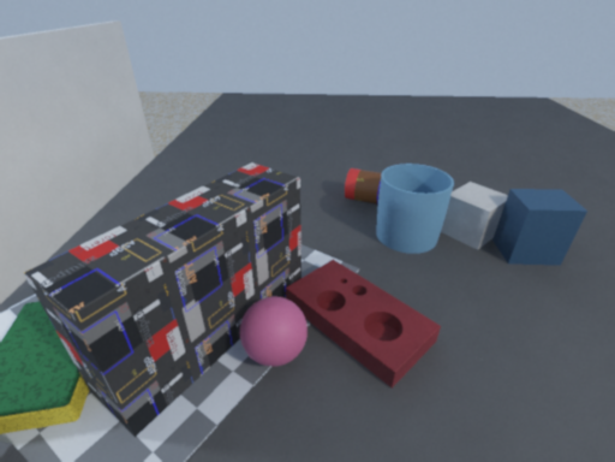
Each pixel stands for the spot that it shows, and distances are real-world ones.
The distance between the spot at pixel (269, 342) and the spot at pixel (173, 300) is 80 mm.
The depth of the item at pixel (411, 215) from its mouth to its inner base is 80 mm.
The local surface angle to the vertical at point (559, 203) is 89 deg.
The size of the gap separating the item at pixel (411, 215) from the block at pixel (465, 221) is 6 mm.
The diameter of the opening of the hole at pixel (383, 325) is 34 mm.
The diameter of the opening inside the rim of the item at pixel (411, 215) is 79 mm.
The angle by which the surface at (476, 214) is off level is 89 deg.
